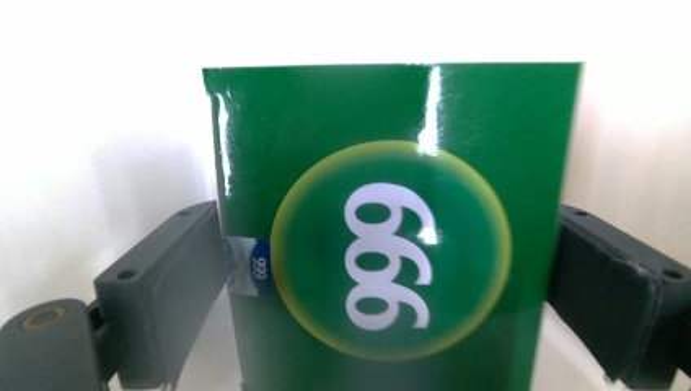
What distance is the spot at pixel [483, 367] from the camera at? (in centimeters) 8.1 cm
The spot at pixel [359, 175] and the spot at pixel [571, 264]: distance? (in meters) 0.053 m
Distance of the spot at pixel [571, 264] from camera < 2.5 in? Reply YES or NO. NO
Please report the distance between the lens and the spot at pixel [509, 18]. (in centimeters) 14.2 cm
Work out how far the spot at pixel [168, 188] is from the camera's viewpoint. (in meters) 0.170 m
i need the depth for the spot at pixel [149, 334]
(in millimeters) 65 mm
